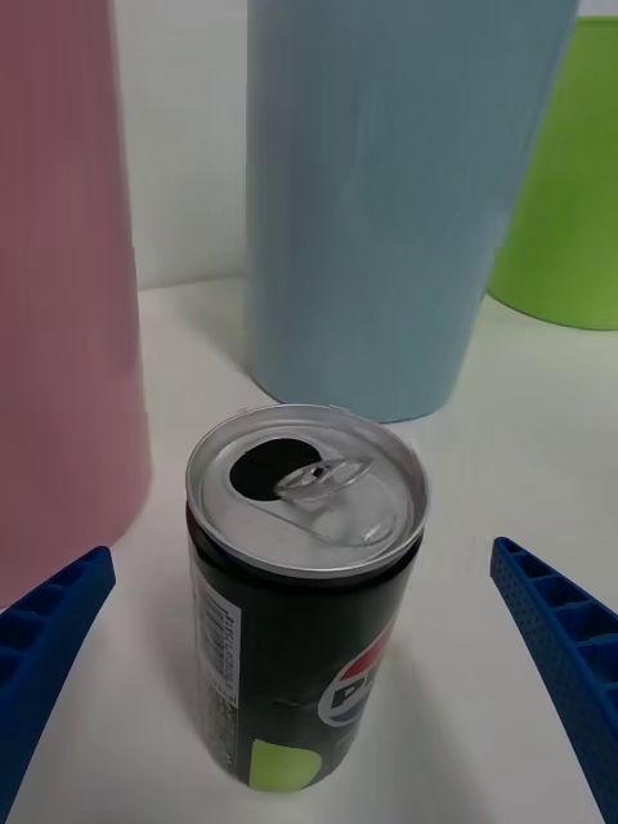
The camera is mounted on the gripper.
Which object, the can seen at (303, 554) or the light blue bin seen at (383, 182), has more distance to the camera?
The light blue bin.

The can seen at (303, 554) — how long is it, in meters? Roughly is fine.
0.11 m.

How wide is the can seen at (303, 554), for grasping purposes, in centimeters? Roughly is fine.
5 cm.

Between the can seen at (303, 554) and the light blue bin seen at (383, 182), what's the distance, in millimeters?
192 mm.

